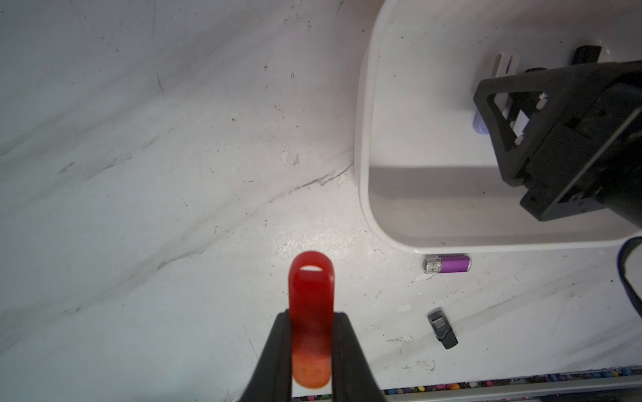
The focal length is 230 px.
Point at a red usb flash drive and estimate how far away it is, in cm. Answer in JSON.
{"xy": [311, 279], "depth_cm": 7.9}
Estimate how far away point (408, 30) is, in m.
0.17
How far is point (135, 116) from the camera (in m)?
0.18
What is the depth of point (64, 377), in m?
0.26
